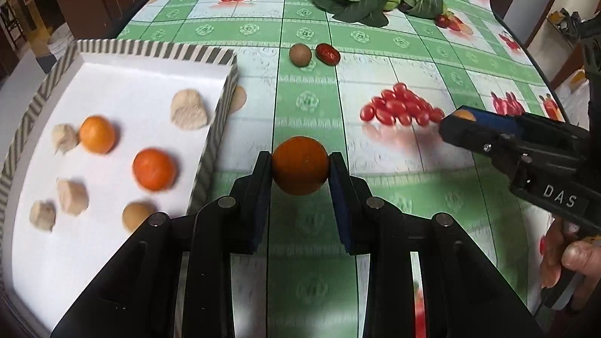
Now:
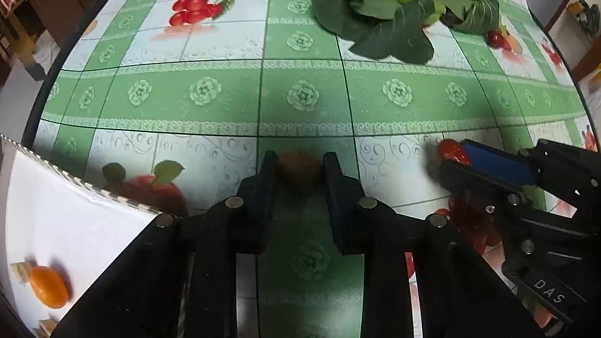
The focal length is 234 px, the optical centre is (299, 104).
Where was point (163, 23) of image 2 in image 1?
[216, 0]
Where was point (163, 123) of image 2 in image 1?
[223, 42]
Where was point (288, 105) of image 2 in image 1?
[297, 37]
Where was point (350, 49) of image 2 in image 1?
[333, 17]
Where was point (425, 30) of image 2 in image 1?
[385, 13]
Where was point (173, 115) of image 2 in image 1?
[229, 38]
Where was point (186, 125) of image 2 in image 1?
[238, 42]
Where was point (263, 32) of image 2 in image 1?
[282, 7]
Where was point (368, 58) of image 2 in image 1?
[343, 22]
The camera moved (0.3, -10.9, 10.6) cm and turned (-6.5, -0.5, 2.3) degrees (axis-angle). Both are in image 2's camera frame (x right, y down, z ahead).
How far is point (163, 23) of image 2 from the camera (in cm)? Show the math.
Same point in image 1: (216, 0)
Lens distortion: too large to triangulate
Depth by eye: about 19.3 cm
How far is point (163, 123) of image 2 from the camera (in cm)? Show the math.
Same point in image 1: (223, 42)
Lens distortion: too large to triangulate
Depth by eye: about 13.9 cm
